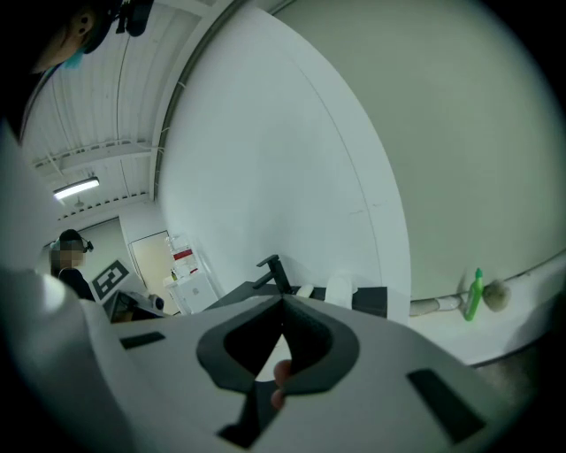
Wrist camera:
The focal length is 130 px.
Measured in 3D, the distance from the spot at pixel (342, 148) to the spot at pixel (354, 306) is 465 millimeters.
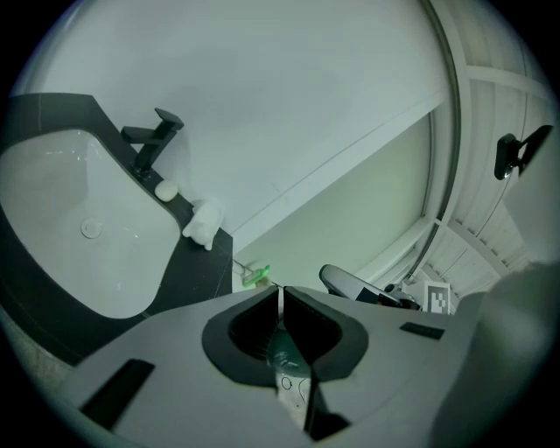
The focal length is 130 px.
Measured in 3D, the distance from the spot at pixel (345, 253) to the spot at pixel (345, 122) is 1127 millimeters.
